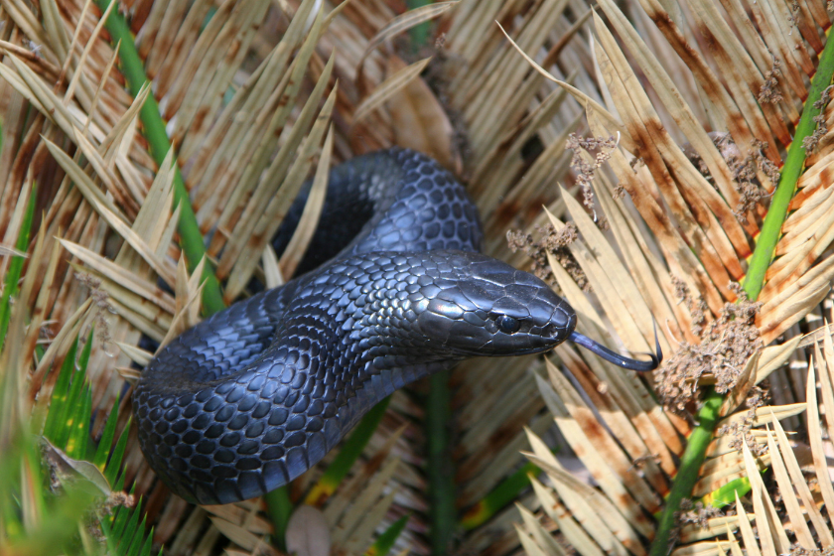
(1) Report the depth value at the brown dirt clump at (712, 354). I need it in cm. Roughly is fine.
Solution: 24 centimetres
